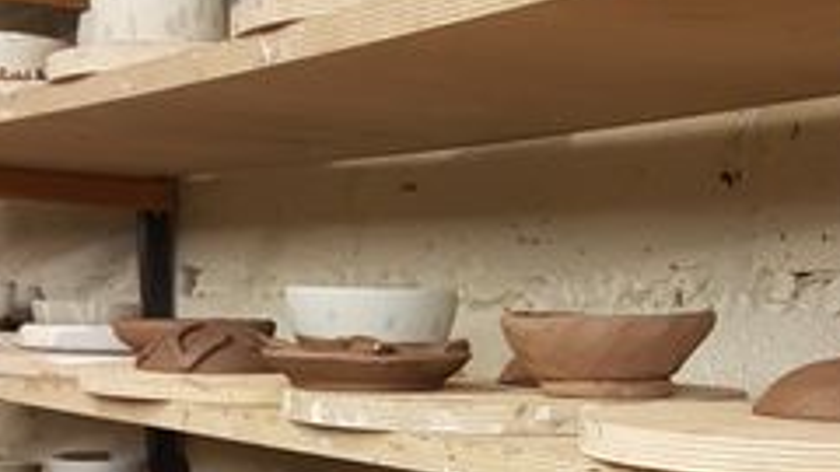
Query: Estimate the camera's range to the terracotta bowl at (607, 351). Roughly is fine. Spell it out.
Result: One hundred forty-eight centimetres
